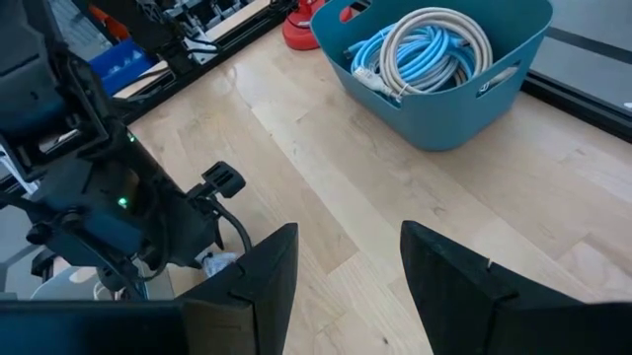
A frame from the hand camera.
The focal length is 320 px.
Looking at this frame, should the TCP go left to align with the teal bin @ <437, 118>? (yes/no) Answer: no
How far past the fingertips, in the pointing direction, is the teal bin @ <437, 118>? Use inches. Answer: 9.6 in
